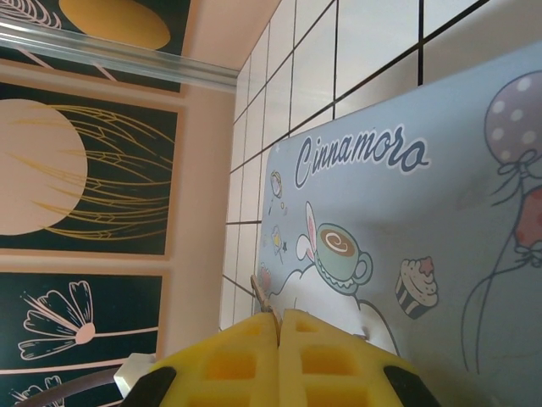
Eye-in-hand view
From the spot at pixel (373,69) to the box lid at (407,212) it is 18.2cm.
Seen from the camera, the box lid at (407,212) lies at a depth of 8.9cm.
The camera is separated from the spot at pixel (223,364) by 7.2cm.
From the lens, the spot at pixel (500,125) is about 6.6cm away.
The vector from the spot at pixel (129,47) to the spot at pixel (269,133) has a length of 41.7cm.
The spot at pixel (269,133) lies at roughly 45.2cm from the camera.
